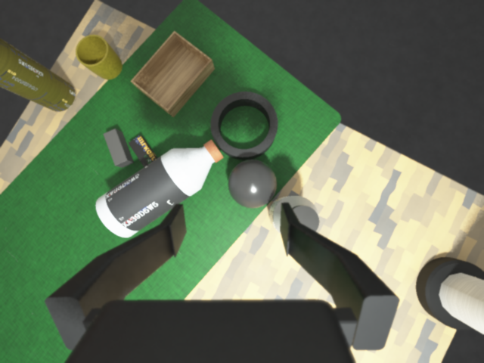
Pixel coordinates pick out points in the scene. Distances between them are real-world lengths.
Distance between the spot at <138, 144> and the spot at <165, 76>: 0.121m
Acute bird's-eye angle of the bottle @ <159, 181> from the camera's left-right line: 34 degrees
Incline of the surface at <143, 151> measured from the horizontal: 0 degrees
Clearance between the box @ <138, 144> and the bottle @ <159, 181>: 0.009m
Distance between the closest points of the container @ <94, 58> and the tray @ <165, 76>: 0.041m
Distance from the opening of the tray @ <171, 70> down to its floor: 0.021m
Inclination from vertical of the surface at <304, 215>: 90 degrees
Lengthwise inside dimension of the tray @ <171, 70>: 0.099m
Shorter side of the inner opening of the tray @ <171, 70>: 0.072m
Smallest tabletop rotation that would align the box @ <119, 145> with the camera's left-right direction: 67 degrees
